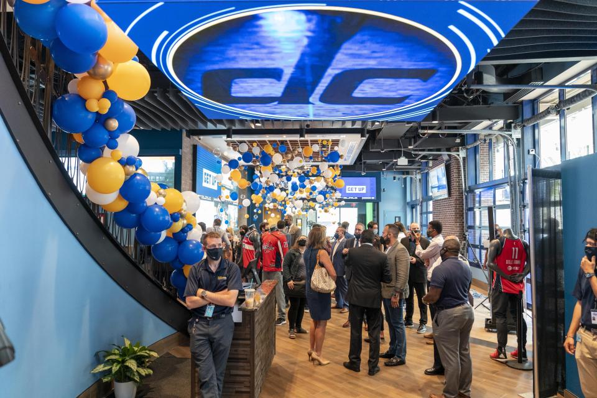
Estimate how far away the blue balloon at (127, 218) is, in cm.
354.7
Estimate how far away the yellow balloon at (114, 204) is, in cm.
335.5
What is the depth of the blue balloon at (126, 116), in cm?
324.6
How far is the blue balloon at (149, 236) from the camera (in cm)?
376.0
